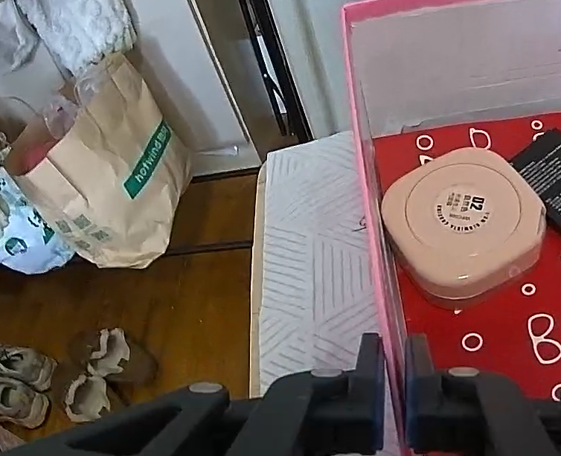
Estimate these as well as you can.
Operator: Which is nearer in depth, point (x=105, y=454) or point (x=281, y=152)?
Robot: Point (x=105, y=454)
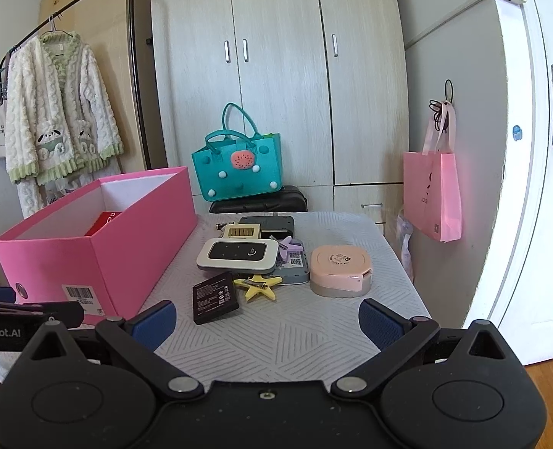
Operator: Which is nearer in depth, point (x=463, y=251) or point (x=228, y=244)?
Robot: Point (x=228, y=244)
